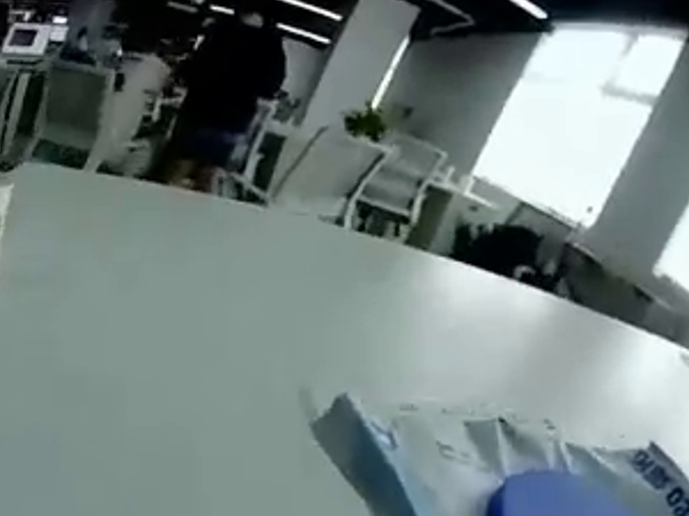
The depth of the white table at [60, 487] is 0.20 m.
Relative to the camera, pixel [446, 138] sits at a depth of 4.93 m.
Relative to the camera, pixel [90, 221] sits at a depth of 0.56 m.
The scene depth at pixel [320, 494] is 0.26 m.
The distance between the camera and pixel [338, 47] comes out to 5.16 m.
Out of pixel [639, 276] and pixel [308, 8], closest to the camera is pixel [639, 276].
Seen from the camera, pixel [543, 413] lies at a depth of 0.47 m.
